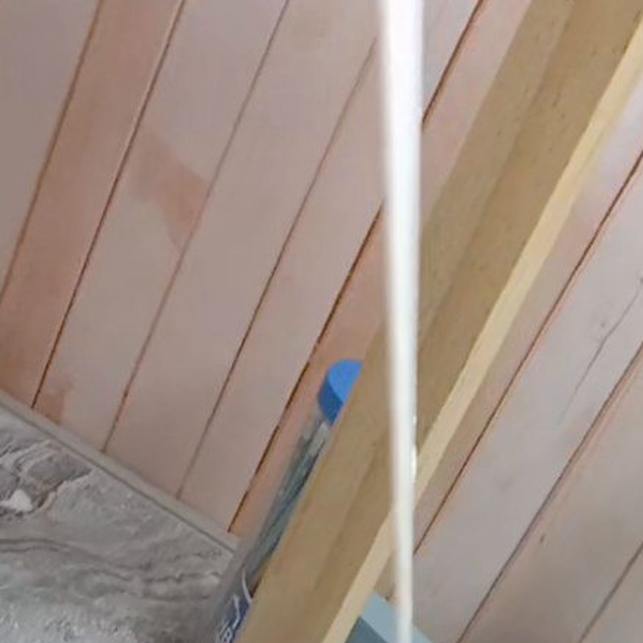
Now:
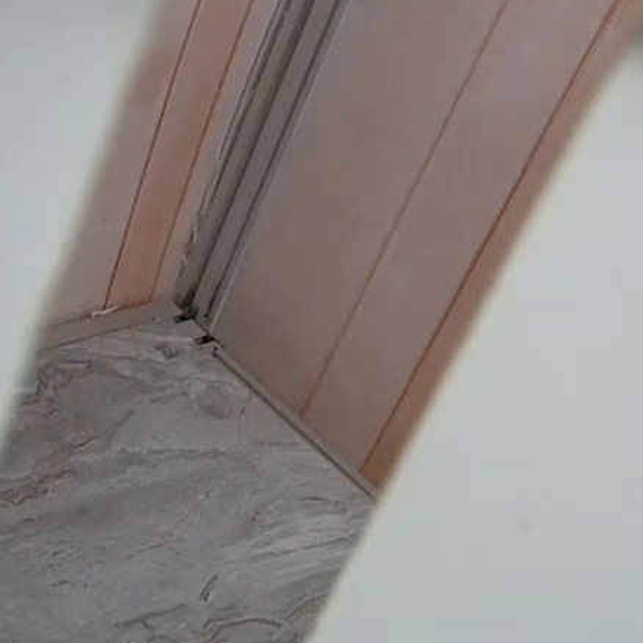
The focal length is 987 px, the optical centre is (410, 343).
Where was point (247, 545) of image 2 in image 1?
out of view
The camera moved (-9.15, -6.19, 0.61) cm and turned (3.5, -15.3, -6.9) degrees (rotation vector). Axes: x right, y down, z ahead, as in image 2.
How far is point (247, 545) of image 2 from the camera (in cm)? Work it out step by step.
In image 1: out of view, so can't triangulate
Depth ≈ 65.3 cm
